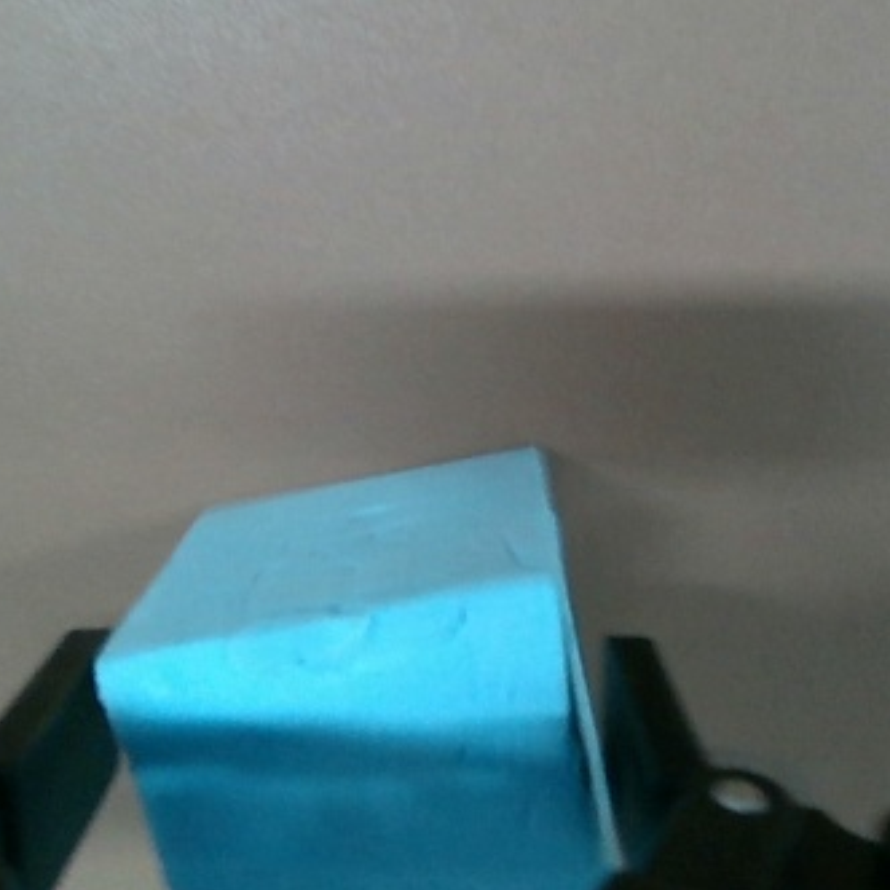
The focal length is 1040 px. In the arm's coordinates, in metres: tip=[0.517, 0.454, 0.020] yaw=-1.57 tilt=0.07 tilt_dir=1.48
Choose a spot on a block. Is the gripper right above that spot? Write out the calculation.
Block: pixel (341, 682)
Going straight down, the gripper lands at: (367, 676)
Offset right in the picture ≈ 0.001 m
Offset up in the picture ≈ 0.014 m
Picture right, in the arm's axes = (cos(yaw), sin(yaw)) = (cos(-1.57), sin(-1.57)) = (0.001, -1.000)
Picture up, in the arm's axes = (-sin(yaw), cos(yaw)) = (1.000, 0.001)
Move = offset right × picture right + offset up × picture up = 0.001 × (0.001, -1.000) + 0.014 × (1.000, 0.001) = (0.014, -0.001) m
New position = tip + move = (0.517, 0.454) + (0.014, -0.001) = (0.531, 0.453) m
Distance to move = √(0.014² + (-0.001)²) = 0.014 m
Lined up (within 0.02 m)? 0.014 < 0.02, so yes
